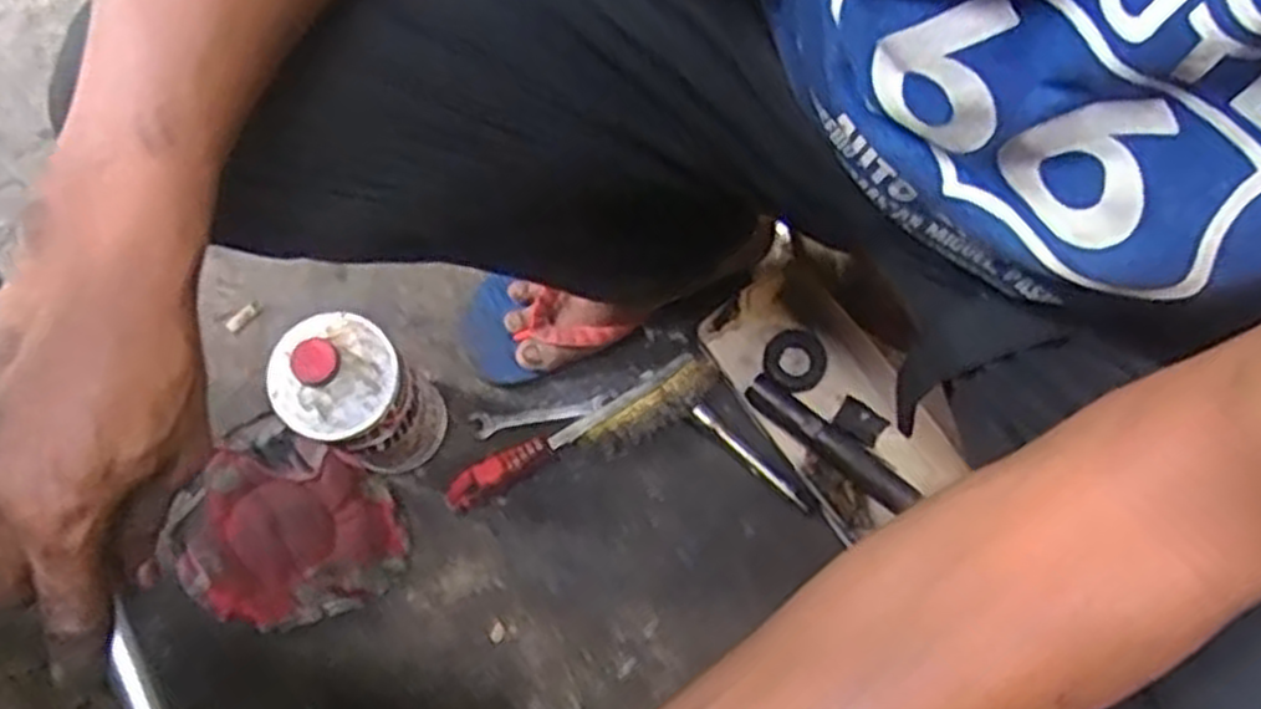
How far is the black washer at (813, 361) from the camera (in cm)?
82.1
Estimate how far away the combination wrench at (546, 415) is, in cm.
82.4
